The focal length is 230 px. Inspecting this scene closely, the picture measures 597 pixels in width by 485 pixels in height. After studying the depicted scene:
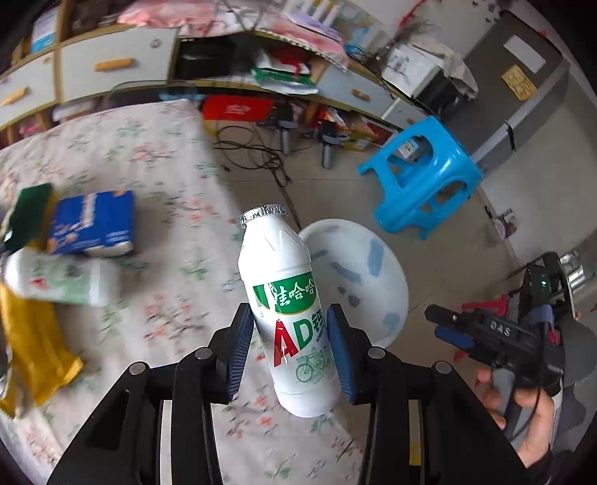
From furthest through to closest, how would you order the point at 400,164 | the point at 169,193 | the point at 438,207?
the point at 400,164 > the point at 438,207 > the point at 169,193

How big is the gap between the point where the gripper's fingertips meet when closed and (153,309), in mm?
134

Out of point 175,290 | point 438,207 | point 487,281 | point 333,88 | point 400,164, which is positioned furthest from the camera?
point 487,281

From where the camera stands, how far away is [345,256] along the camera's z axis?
0.376 meters

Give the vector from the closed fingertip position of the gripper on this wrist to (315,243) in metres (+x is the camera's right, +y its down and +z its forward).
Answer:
(0.034, -0.045, 0.205)

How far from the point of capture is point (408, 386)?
0.061 metres

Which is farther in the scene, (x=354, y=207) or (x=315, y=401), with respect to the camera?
(x=354, y=207)

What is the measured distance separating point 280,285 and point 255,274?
13 mm

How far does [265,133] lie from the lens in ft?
2.946

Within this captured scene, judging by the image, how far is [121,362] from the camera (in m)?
0.139

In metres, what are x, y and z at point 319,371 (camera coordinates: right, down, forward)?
(0.014, 0.061, 0.103)

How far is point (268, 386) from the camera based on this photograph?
0.605 feet

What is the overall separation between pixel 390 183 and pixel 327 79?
0.528m

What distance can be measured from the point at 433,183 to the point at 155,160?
0.887 metres

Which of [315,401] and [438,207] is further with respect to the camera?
[438,207]

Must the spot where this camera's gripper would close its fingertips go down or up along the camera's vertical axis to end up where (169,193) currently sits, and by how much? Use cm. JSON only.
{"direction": "up", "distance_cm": 10.0}

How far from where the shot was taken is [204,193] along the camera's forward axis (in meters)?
0.251

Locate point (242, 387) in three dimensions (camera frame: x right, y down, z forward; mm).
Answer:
(-45, 123, 175)

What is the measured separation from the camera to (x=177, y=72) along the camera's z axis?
1.644ft

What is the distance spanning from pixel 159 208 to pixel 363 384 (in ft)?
0.807

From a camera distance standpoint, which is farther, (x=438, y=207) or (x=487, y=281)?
(x=487, y=281)

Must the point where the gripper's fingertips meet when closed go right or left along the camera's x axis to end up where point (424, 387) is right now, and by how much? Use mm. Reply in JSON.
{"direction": "right", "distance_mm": 47}

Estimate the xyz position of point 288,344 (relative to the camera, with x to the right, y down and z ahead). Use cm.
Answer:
(-0.1, 4.4, 10.2)

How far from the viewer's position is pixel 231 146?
786 millimetres

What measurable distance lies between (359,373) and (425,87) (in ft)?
4.731

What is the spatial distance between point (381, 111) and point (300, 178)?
27.62 inches

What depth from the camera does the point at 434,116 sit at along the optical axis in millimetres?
1103
